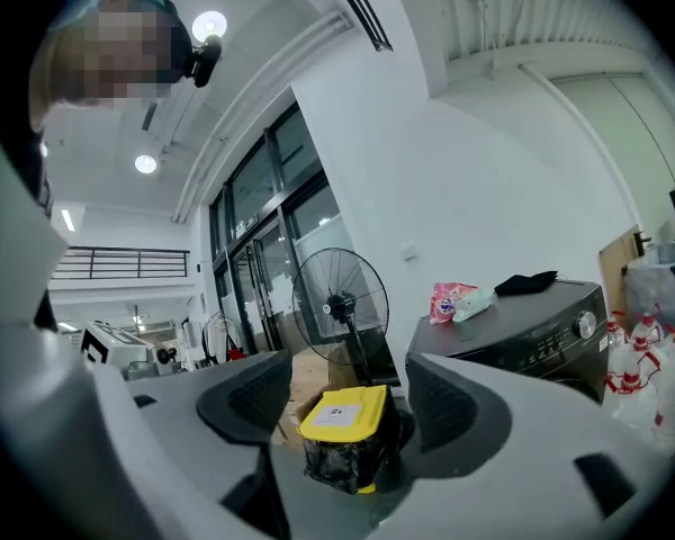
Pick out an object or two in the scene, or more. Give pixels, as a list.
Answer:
- machine [525, 325]

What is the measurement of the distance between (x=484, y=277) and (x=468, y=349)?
85.7cm

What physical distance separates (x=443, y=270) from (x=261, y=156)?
3.391 m

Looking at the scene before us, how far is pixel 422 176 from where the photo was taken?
1086 mm

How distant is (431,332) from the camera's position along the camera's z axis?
56.2 cm

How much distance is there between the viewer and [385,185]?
1.241 metres

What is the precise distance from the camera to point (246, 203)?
111.06 inches

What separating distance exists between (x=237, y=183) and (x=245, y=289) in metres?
2.237

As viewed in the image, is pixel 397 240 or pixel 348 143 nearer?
pixel 397 240

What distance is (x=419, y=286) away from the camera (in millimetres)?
1121

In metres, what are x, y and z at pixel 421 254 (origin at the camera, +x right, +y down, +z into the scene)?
(0.589, -0.109, 1.112)

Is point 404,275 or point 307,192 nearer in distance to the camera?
point 404,275

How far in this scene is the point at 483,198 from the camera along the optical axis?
0.872m

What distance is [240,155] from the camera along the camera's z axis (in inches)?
113.79

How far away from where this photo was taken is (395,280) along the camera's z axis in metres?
1.211

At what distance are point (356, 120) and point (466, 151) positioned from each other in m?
1.083

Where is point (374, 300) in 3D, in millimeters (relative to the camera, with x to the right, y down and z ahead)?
(275, 233, 1246)
